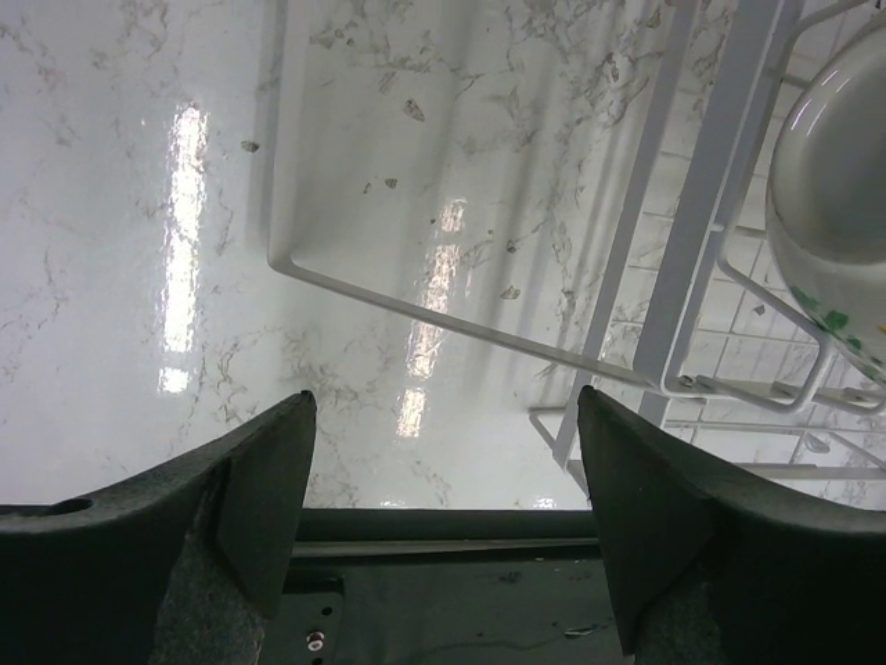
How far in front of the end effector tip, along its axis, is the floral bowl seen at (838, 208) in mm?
20mm along the approach axis.
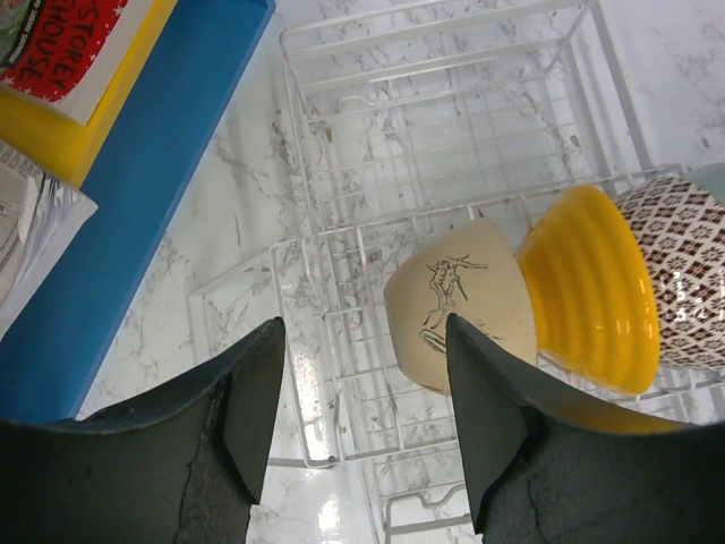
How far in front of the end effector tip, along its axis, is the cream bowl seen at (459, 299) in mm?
50mm along the approach axis.
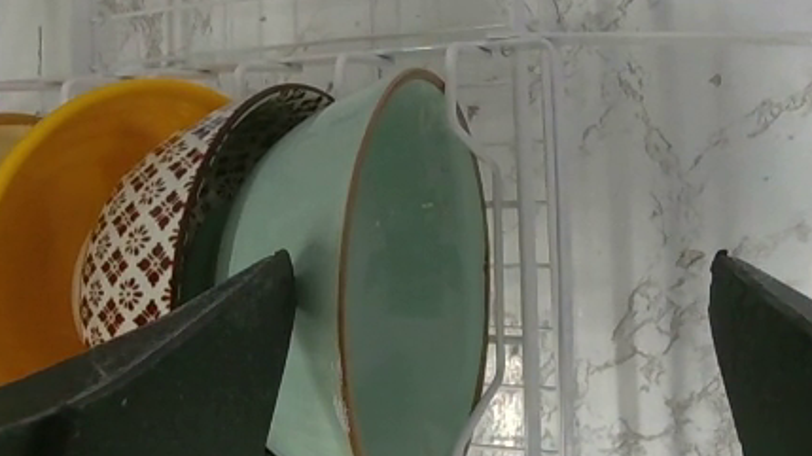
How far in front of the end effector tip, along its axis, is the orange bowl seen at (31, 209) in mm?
35mm along the approach axis.
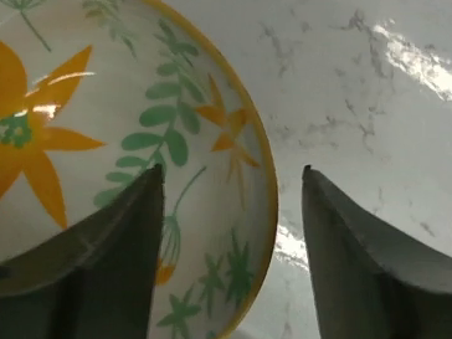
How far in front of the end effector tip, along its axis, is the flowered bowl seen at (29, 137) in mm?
25mm along the approach axis.
